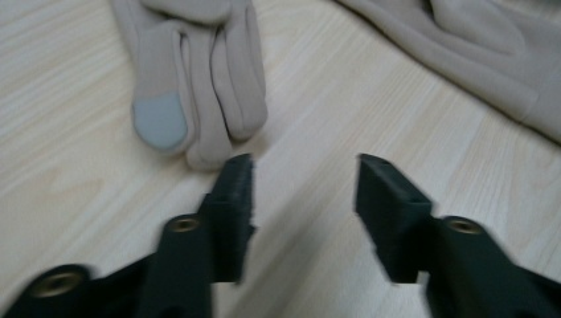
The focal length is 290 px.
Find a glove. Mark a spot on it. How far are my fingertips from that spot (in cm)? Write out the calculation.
Where the fingertips would meet: at (305, 178), depth: about 11.4 cm
Glove: at (189, 97), depth: about 13.9 cm
Forward = object depth - fingertip depth = 13.9 - 11.4 = 2.5 cm
Right of the fingertips: about -5.4 cm
Down from the fingertips: about -3.7 cm
Distance = sqrt(forward^2 + right^2 + down^2) = sqrt(2.5^2 + (-5.4)^2 + (-3.7)^2) = 7.0 cm
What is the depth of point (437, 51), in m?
0.176
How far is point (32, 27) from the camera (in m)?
0.178
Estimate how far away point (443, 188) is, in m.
0.143
